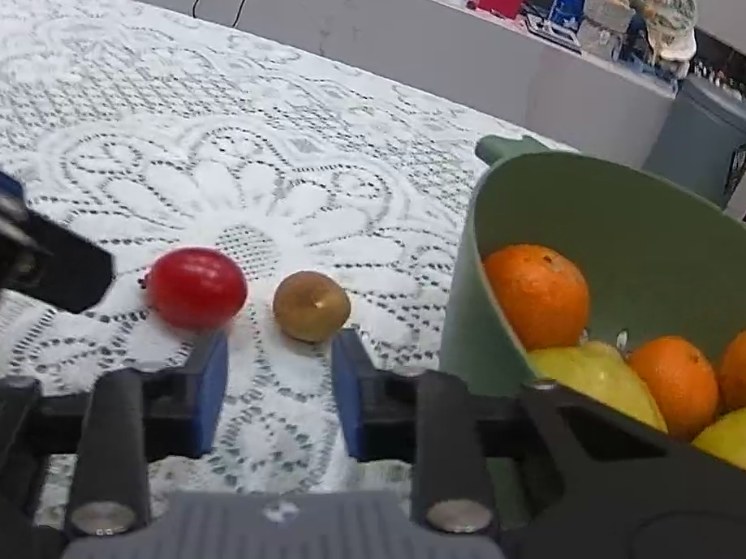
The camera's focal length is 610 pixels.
Someone named the side of the red fruit at (191, 287) that the larger yellow-orange fruit at (542, 294) is on and got it right. Which side did they name, left or right?
Answer: Right.
Would a right-to-left scan of this photo reach the red fruit at (191, 287) before the larger yellow-orange fruit at (542, 294)?
Answer: No.
To set a sponge in the same half of the image as the part of the bowl at (664, 261), should the robot put it in the left or right half?
Answer: Right.
